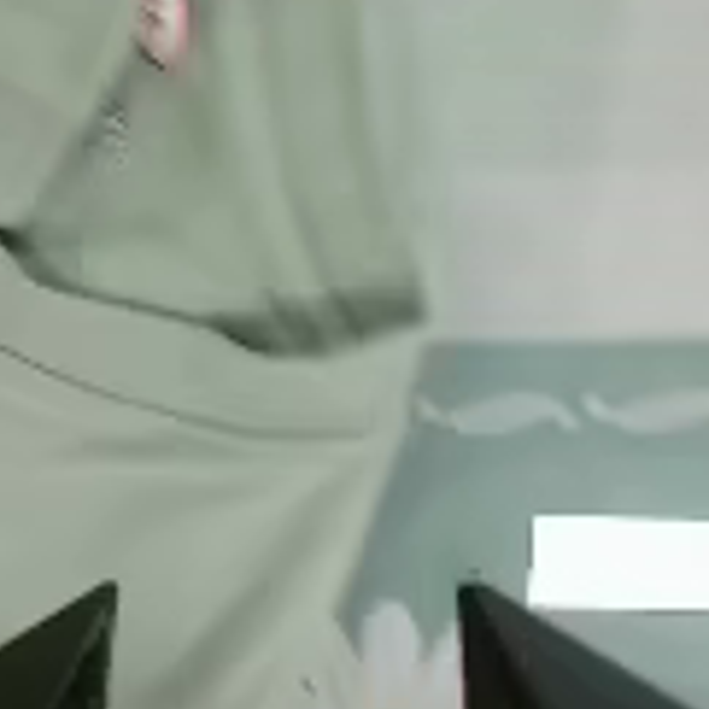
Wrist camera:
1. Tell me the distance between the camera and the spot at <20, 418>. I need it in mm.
The image puts the spot at <20, 418> at a depth of 300mm.
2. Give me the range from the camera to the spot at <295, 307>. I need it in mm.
The spot at <295, 307> has a depth from the camera of 285mm.
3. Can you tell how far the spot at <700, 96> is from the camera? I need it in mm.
The range from the camera to the spot at <700, 96> is 262mm.
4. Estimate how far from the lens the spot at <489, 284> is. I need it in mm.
The distance from the camera to the spot at <489, 284> comes out to 282mm.
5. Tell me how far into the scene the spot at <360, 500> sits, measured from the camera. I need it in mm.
Measured from the camera, the spot at <360, 500> is 310mm away.
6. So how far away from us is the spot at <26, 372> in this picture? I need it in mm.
Looking through the camera, the spot at <26, 372> is about 293mm away.
